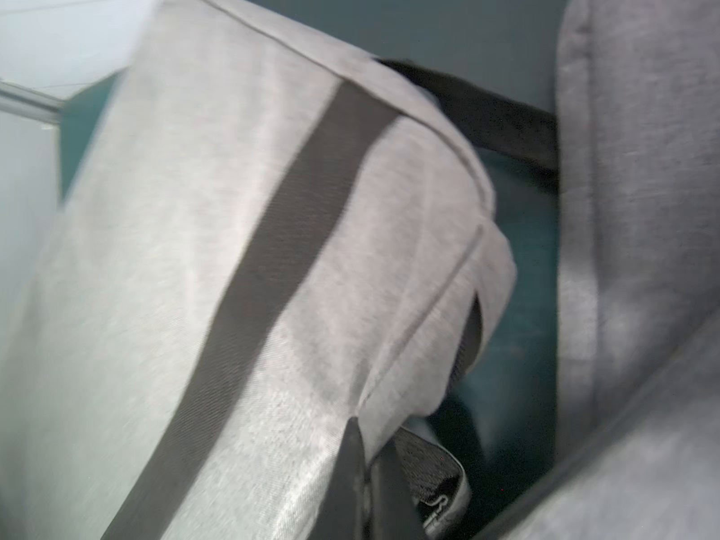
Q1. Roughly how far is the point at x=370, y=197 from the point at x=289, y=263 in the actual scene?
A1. 3.8 cm

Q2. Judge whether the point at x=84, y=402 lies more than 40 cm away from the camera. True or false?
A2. false

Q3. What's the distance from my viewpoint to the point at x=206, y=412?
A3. 12.1 cm

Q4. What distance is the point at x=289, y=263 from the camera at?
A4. 11.5 cm

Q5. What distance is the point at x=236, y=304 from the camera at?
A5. 11.9 cm

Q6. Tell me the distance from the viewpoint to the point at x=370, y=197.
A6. 11.0 cm

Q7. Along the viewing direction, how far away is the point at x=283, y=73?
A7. 12.4 cm

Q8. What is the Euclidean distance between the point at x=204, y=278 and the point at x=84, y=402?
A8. 10.4 cm

